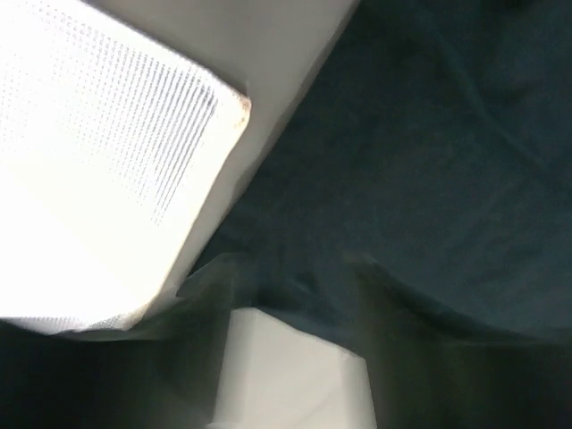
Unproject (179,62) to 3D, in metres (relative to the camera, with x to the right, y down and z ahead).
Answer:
(-0.052, -0.072, 0.163)

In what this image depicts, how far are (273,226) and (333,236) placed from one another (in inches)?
1.54

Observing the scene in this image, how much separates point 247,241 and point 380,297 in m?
0.135

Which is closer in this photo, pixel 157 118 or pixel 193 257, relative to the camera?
pixel 157 118

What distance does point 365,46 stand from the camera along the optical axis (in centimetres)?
16.0

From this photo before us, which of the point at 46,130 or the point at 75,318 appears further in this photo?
the point at 75,318

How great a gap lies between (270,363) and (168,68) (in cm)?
24.6

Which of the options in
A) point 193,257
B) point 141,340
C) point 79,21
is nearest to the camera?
point 141,340

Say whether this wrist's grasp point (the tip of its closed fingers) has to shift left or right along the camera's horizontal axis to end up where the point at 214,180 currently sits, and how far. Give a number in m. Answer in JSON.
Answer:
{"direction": "left", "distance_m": 0.044}

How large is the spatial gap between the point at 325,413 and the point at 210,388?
0.973 ft

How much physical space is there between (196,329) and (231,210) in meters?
0.124

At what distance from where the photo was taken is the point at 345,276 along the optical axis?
0.803ft

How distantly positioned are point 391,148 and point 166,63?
0.396 feet

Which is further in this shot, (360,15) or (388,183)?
(388,183)

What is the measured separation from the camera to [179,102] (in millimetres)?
173

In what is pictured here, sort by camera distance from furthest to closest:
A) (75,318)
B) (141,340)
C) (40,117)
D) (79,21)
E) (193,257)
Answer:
(75,318) → (193,257) → (40,117) → (79,21) → (141,340)

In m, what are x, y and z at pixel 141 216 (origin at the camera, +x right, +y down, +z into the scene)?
(-0.091, 0.001, 0.212)

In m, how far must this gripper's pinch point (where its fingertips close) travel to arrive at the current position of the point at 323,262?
0.091

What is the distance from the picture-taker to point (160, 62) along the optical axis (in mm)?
162

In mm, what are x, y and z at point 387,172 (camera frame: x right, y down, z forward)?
(55, -24, 198)

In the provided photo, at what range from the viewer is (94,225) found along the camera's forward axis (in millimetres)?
215

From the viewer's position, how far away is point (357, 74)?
0.167 metres

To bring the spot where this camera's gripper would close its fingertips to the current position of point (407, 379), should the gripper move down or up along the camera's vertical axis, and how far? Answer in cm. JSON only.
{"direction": "down", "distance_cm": 1.8}

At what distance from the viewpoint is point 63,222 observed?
0.213 meters

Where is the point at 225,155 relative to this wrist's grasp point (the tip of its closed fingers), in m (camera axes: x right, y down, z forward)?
(-0.036, -0.051, 0.042)

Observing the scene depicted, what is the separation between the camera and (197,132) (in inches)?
7.18

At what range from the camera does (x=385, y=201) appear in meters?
0.209
